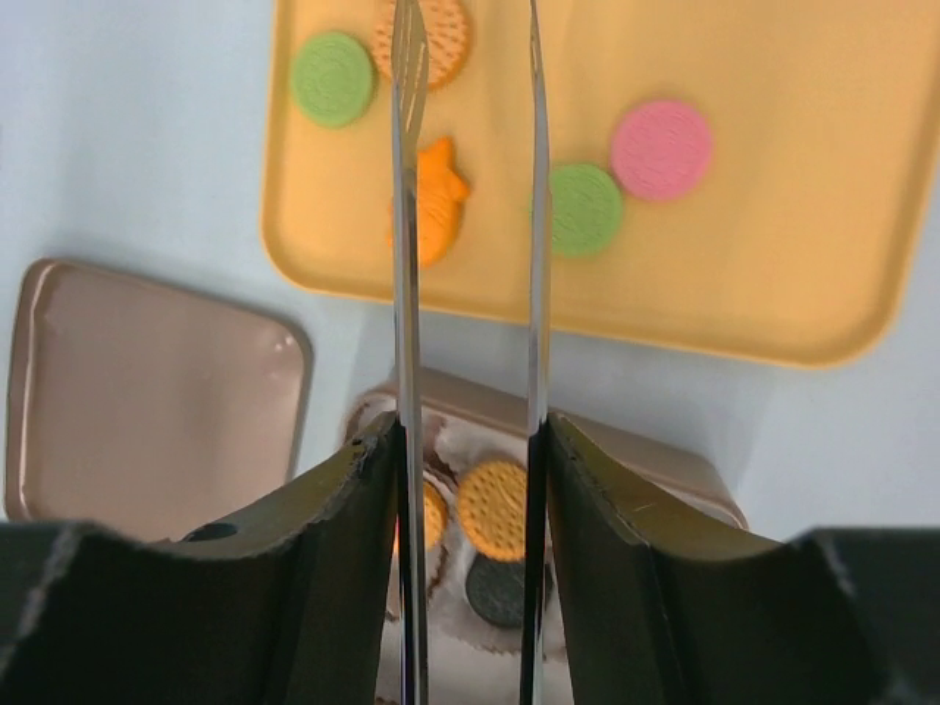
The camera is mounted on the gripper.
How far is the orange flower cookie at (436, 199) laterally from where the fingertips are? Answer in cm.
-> 1.8 centimetres to the left
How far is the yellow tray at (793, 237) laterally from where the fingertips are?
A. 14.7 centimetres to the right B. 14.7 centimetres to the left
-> A. 14.7 centimetres to the right
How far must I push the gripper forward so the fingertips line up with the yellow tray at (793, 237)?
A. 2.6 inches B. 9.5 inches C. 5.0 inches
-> C. 5.0 inches
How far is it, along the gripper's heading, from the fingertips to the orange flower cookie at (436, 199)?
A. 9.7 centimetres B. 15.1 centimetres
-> B. 15.1 centimetres
